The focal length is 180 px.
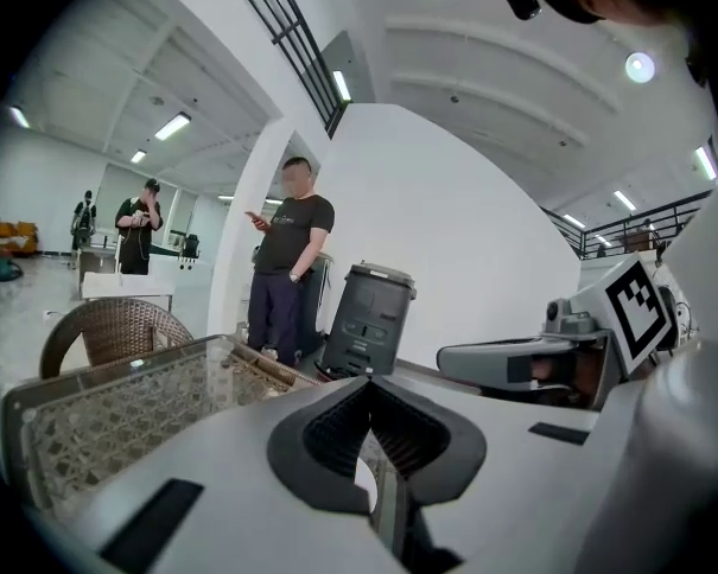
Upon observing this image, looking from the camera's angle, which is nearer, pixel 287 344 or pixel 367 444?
pixel 367 444

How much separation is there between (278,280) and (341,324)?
576 mm

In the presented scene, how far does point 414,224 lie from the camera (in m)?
1.948

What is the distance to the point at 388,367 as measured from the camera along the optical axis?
1272 mm

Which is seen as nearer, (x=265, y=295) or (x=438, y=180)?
(x=265, y=295)

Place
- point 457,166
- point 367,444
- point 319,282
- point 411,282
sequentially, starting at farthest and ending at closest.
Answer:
point 457,166 → point 319,282 → point 411,282 → point 367,444

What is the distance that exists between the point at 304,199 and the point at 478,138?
4884mm

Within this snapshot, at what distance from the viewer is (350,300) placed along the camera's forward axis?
1.335m

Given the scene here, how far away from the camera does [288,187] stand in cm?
99.3

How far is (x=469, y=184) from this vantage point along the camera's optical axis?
179.5 cm

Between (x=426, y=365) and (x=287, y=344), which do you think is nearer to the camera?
(x=287, y=344)

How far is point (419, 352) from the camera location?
74.88 inches

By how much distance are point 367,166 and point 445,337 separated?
232.5 centimetres

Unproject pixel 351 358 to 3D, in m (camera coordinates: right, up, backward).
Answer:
(-0.057, -0.545, -1.298)

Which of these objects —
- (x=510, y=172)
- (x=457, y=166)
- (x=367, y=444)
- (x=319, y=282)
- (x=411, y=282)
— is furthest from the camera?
(x=510, y=172)

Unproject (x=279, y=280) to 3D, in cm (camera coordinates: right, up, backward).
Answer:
(-46.9, 3.9, -101.2)

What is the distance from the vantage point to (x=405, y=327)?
1.943m

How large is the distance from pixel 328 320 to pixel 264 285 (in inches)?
41.60

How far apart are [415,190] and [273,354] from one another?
228.3 cm

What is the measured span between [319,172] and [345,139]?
25.21 inches

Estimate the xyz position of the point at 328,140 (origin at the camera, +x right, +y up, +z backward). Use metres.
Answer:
(-0.454, 2.077, -2.117)

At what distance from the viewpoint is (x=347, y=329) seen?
1326 mm

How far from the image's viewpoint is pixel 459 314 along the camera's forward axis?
71.94 inches
